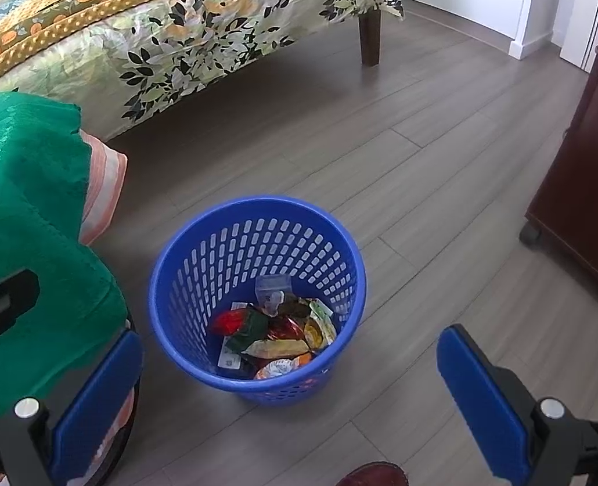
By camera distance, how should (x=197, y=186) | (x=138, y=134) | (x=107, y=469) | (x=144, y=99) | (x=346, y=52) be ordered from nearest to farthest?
(x=107, y=469), (x=144, y=99), (x=197, y=186), (x=138, y=134), (x=346, y=52)

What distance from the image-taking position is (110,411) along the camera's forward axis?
0.085 meters

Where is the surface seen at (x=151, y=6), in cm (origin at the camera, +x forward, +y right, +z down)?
(58.6, -30.7, -49.9)

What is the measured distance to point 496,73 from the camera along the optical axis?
1.137 m

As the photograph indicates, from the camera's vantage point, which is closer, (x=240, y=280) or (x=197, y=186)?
(x=240, y=280)

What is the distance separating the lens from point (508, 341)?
0.573 meters

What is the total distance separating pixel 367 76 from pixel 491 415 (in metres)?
1.221

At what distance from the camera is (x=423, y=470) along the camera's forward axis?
1.529 ft

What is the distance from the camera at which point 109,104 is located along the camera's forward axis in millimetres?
642

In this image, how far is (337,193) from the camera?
31.89 inches

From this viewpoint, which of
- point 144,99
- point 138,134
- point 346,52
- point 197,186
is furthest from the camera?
point 346,52

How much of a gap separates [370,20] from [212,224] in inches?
38.12

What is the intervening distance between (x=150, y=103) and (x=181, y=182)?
0.224 metres

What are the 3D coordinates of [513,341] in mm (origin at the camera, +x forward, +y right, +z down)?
(571, 407, 187)

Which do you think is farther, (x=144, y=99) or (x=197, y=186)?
(x=197, y=186)

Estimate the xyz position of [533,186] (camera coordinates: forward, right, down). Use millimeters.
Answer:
(787, 619, -144)

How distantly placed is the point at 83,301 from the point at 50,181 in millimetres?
135

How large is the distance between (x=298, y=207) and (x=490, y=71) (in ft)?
3.915

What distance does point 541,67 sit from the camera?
1196mm

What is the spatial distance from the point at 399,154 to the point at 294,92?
42.6 centimetres

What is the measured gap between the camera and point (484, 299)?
2.060 ft

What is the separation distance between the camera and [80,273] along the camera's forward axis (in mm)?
307
